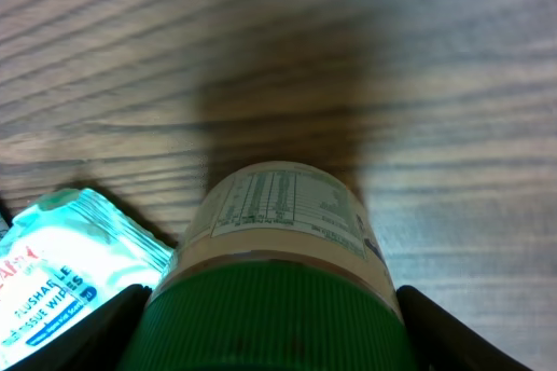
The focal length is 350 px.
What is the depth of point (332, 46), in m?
0.110
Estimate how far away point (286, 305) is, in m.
0.065
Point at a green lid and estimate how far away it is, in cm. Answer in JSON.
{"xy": [273, 315], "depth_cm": 6.3}
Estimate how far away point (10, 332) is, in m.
0.145
